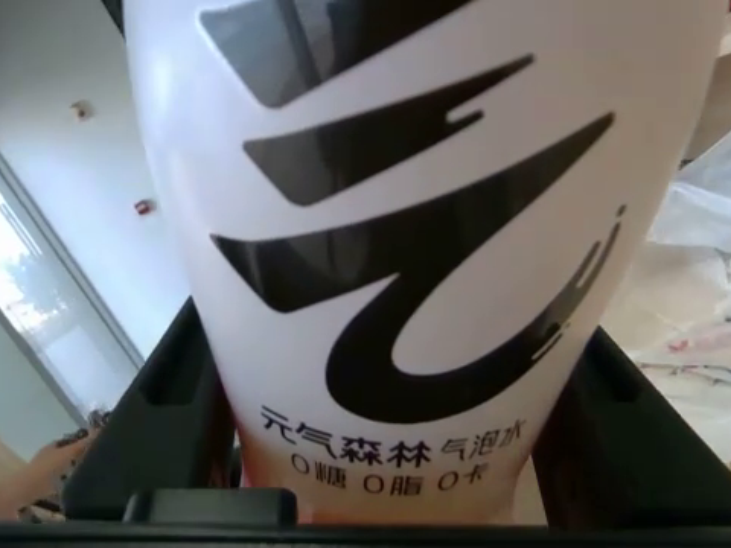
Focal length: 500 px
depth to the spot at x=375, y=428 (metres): 0.068
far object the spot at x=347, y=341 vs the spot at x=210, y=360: spot at x=210, y=360
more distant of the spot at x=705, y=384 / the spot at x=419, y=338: spot at x=705, y=384
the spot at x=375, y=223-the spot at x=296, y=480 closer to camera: spot at x=375, y=223
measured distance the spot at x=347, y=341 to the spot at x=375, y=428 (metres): 0.015
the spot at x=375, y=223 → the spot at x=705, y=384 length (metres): 0.396
